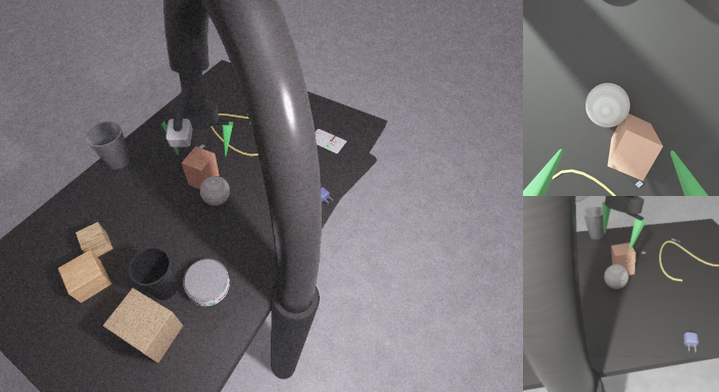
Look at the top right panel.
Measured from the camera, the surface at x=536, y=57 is 23.9 cm away.
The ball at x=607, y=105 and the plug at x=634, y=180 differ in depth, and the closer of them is the ball.
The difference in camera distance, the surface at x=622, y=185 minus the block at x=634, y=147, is 10.2 cm.
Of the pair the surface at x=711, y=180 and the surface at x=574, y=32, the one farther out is the surface at x=711, y=180.
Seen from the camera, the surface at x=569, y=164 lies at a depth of 27.7 cm.
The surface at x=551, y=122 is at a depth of 26.1 cm.
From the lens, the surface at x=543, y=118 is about 25.9 cm away.
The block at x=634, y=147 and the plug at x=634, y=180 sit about 12.9 cm from each other.
